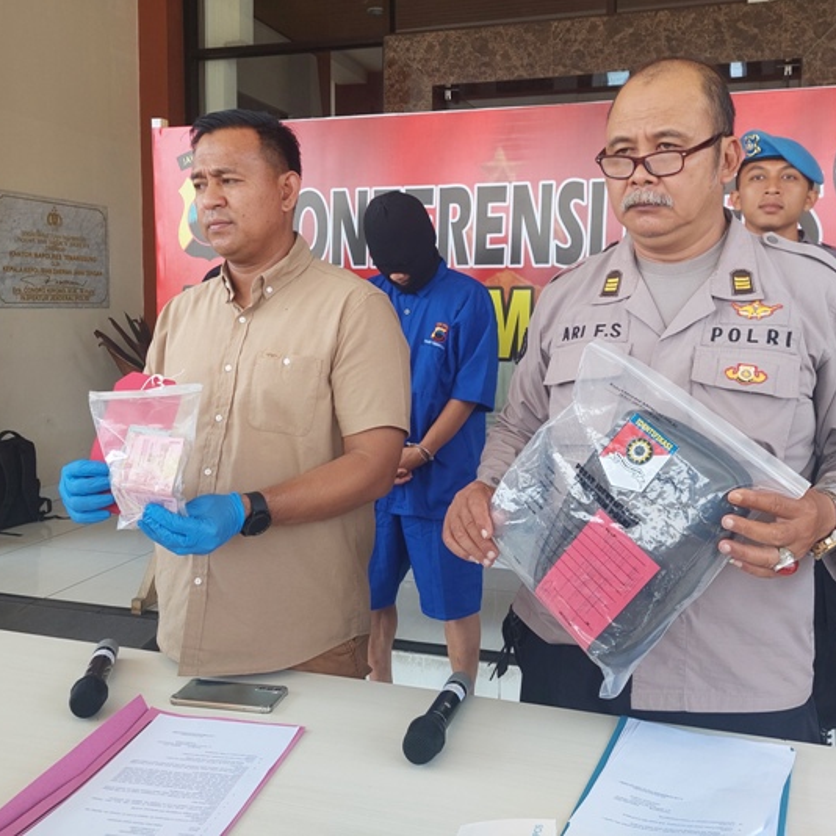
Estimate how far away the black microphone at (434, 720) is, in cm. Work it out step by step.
Edges: (465, 677), (409, 761)
True size across the line of sight ≈ 14.2 cm
Apparent size = √((465 - 409)² + (761 - 677)²) = 101 px
Focal length ≈ 870 px
Distance from the camera = focal length · true size / apparent size = 870 · 14.2 / 101 = 122.3 cm
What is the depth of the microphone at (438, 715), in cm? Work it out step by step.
Edges: (459, 672), (412, 764)
True size across the line of sight ≈ 14.4 cm
Apparent size = √((459 - 412)² + (764 - 672)²) = 103 px
Distance from the camera = focal length · true size / apparent size = 870 · 14.4 / 103 = 121.6 cm
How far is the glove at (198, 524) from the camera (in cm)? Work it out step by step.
Edges: (137, 526), (245, 508)
True size across the line of sight ≈ 15.5 cm
Apparent size = √((245 - 137)² + (526 - 508)²) = 109 px
Distance from the camera = focal length · true size / apparent size = 870 · 15.5 / 109 = 123.7 cm
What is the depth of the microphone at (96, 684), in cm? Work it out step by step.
Edges: (118, 645), (75, 716)
True size across the line of sight ≈ 12.8 cm
Apparent size = √((118 - 75)² + (716 - 645)²) = 83 px
Distance from the camera = focal length · true size / apparent size = 870 · 12.8 / 83 = 134.2 cm
